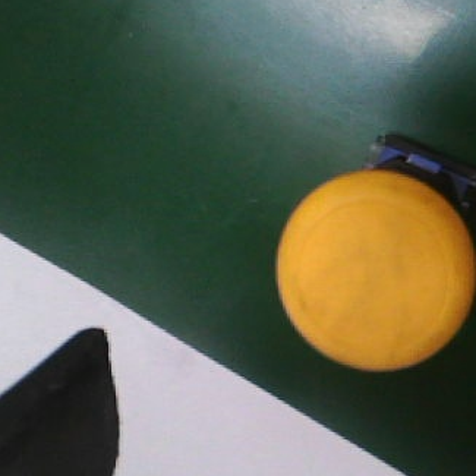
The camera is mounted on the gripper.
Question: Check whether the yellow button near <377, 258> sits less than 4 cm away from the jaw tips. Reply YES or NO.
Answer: YES

